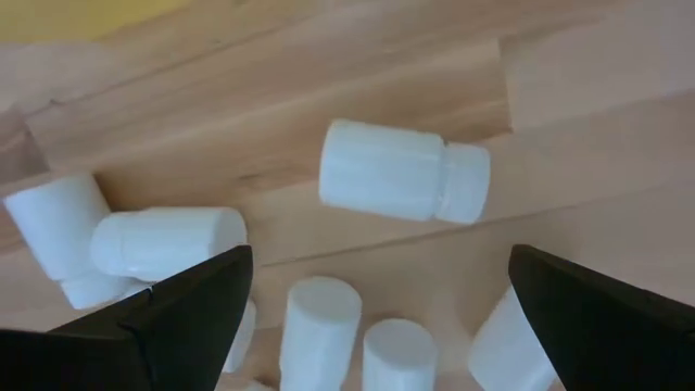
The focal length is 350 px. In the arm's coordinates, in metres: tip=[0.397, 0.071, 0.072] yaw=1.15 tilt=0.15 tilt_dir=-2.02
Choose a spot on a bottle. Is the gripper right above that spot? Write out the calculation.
Bottle: at (396, 174)
Spot straight below the gripper: (390, 203)
Offset right in the picture: about 0.002 m
Offset up in the picture: about 0.014 m
Picture right, in the arm's axes = (cos(yaw), sin(yaw)) = (cos(1.15), sin(1.15)) = (0.408, 0.913)
Picture up, in the arm's axes = (-sin(yaw), cos(yaw)) = (-0.913, 0.408)
Move = offset right * picture right + offset up * picture up = 0.002 * (0.408, 0.913) + 0.014 * (-0.913, 0.408) = (-0.012, 0.008) m
Target = tip + move = (0.397, 0.071) + (-0.012, 0.008) = (0.385, 0.079) m
Distance to move = sqrt((-0.012)^2 + 0.008^2) = 0.014 m
Lined up (within 0.02 m)? 0.014 < 0.02, so yes
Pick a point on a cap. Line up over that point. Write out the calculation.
Cap: at (402, 353)
Spot straight below the gripper: (390, 203)
Offset right in the picture: about 0.010 m
Offset up in the picture: about -0.084 m
Picture right, in the arm's axes = (cos(yaw), sin(yaw)) = (cos(1.15), sin(1.15)) = (0.408, 0.913)
Picture up, in the arm's axes = (-sin(yaw), cos(yaw)) = (-0.913, 0.408)
Move = offset right * picture right + offset up * picture up = 0.010 * (0.408, 0.913) + (-0.084) * (-0.913, 0.408) = (0.081, -0.025) m
Target = tip + move = (0.397, 0.071) + (0.081, -0.025) = (0.478, 0.046) m
Distance to move = sqrt(0.081^2 + (-0.025)^2) = 0.085 m
Lined up to begin with (within 0.02 m)? 0.085 >= 0.02, so no
